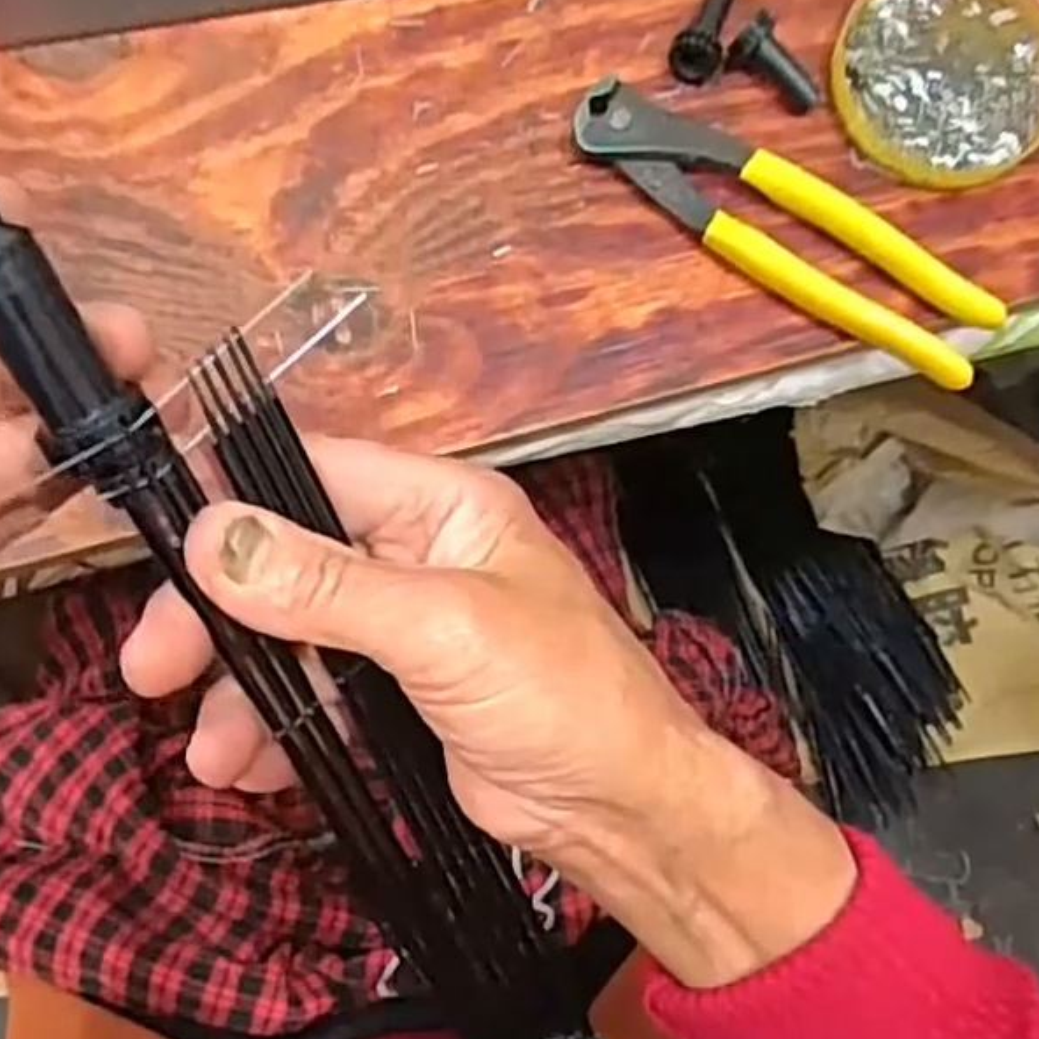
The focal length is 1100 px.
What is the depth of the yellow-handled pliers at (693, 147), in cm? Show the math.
Opposite edges: (570, 122), (975, 372)
Actual span across the view: about 16.8 cm
Span in pixels = sqrt((975 - 570)^2 + (372 - 122)^2) = 476 px
Distance = focal length * actual span / span in pixels = 1100 * 16.8 / 476 = 38.8 cm
